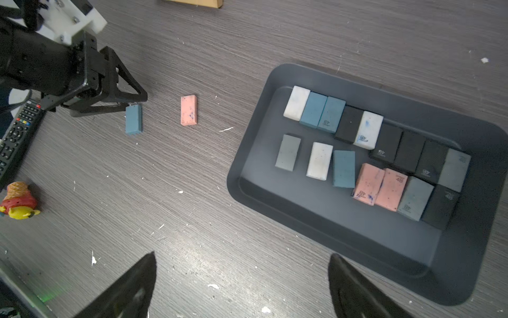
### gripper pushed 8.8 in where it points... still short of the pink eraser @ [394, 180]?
No

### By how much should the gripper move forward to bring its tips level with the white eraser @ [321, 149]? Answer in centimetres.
15.7 cm

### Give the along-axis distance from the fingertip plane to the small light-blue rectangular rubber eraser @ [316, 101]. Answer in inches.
7.7 in

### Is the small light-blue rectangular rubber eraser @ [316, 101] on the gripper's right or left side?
Right

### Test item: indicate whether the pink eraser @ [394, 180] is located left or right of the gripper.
Right

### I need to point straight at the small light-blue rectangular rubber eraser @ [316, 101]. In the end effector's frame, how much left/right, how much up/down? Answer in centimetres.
Right: 9.6 cm; up: 4.5 cm

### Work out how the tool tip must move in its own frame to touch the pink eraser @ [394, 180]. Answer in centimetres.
Right: 18.0 cm; down: 3.0 cm; forward: 12.3 cm

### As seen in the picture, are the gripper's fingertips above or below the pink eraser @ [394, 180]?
Below

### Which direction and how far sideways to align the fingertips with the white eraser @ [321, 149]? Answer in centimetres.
Right: 10.0 cm

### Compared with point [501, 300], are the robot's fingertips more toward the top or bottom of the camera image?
Top

